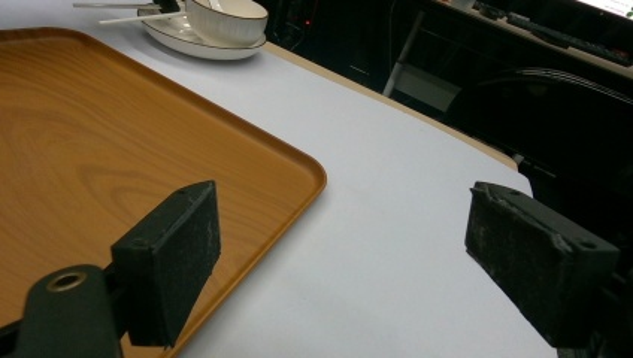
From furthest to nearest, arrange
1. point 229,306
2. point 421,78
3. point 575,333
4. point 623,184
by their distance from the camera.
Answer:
point 421,78, point 623,184, point 229,306, point 575,333

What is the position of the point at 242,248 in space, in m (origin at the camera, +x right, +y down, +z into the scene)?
(-0.051, 0.049, 0.227)

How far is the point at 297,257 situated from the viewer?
0.775 feet

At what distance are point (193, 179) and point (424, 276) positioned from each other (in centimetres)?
20.1

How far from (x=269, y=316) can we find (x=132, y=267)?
149 millimetres

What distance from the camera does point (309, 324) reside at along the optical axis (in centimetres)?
19.9

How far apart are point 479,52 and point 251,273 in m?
1.594

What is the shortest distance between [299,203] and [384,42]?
160.3 centimetres

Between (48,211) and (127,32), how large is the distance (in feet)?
1.156

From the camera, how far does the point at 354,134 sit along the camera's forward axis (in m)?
0.405

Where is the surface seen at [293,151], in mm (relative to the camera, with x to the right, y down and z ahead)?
(-22, -27, 321)

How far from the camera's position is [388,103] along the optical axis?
54.4 cm

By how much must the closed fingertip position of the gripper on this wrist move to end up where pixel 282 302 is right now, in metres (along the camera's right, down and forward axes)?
(-0.030, 0.072, 0.093)

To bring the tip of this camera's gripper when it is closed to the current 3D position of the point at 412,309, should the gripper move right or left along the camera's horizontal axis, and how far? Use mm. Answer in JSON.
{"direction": "right", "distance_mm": 60}

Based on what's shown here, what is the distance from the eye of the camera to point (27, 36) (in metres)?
0.359

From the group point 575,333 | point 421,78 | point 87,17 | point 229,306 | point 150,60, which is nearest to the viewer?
point 575,333

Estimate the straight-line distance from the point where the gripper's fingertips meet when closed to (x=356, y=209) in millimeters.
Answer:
186

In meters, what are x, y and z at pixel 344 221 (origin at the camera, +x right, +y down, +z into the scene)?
(0.024, 0.037, 0.279)

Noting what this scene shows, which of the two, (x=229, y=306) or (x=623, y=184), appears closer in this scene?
(x=229, y=306)

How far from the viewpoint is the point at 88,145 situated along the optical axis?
0.861ft

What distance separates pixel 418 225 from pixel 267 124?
19.5 centimetres

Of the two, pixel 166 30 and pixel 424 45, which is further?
pixel 424 45

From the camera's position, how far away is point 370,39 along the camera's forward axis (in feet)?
5.506

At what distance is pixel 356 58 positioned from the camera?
175.7 cm

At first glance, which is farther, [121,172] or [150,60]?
[150,60]

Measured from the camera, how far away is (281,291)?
8.32 inches

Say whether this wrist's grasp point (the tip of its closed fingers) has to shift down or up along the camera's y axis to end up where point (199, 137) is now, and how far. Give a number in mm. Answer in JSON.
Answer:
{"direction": "up", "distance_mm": 45}
